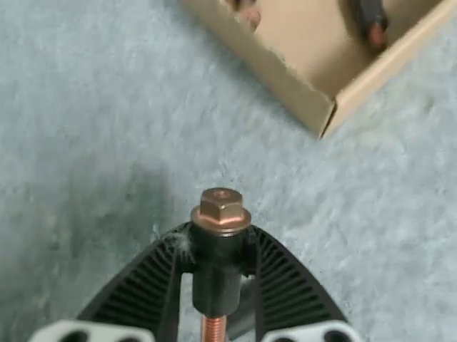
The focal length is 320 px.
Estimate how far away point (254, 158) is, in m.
0.210
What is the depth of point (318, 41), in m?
0.225
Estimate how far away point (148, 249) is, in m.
0.103
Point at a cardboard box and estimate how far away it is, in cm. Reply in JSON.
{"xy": [307, 51], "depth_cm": 22.4}
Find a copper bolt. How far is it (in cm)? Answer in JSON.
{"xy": [221, 214], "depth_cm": 10.5}
